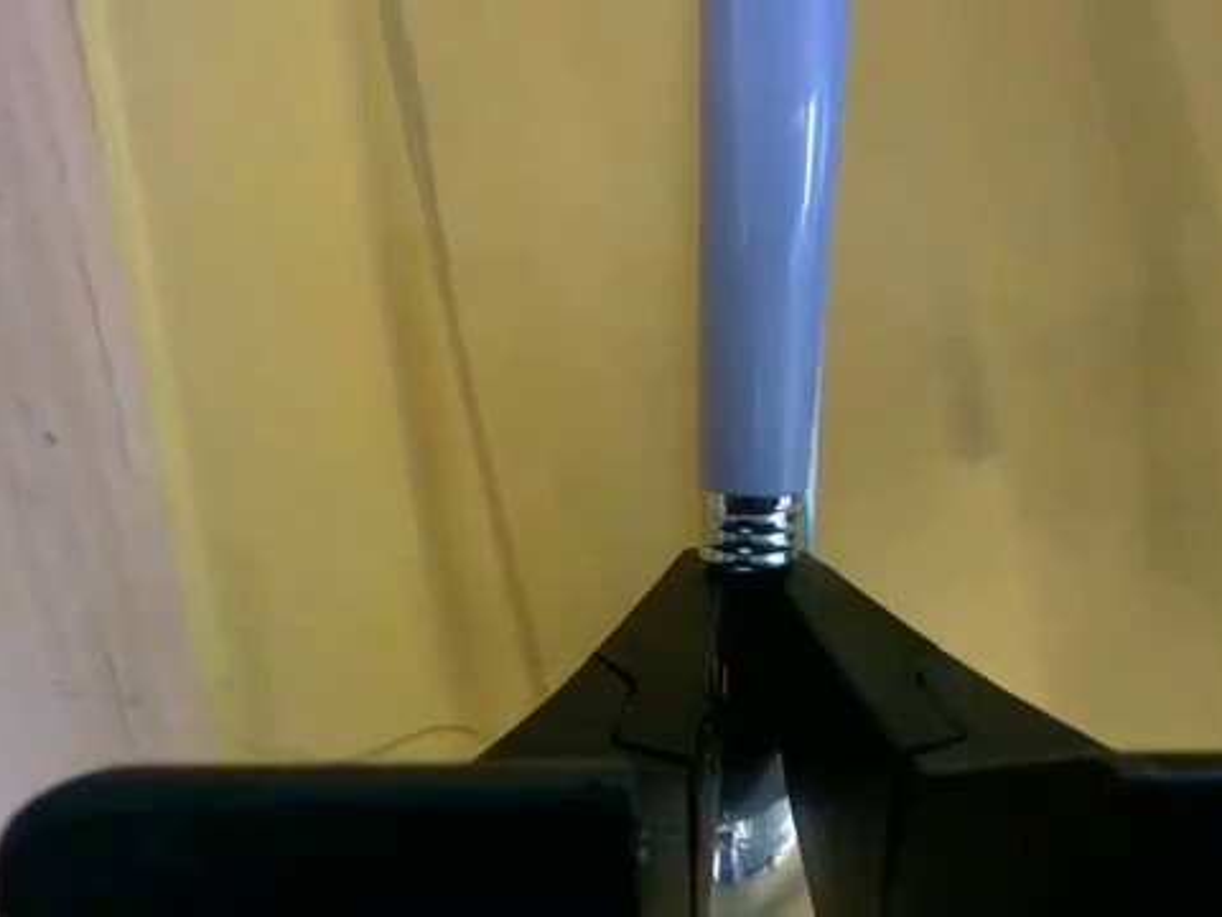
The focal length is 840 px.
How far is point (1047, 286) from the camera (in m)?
0.15
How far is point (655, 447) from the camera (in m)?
0.14
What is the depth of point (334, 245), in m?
0.13
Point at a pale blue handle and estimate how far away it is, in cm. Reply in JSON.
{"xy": [759, 243], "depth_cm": 9.0}
